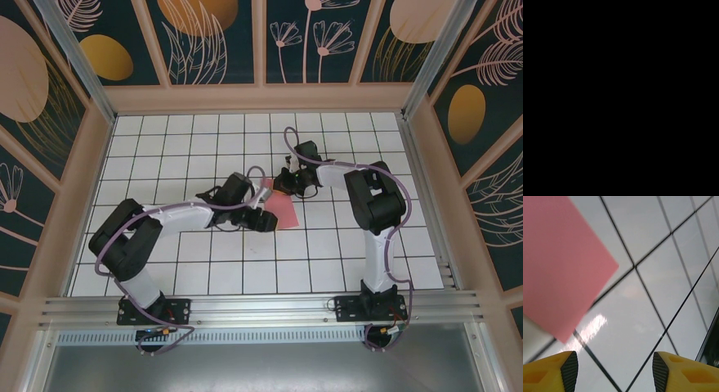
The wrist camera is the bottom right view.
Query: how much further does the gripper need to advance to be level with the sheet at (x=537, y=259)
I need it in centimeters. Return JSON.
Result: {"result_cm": 5.6}
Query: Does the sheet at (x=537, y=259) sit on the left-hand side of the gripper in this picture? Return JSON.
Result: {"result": true}
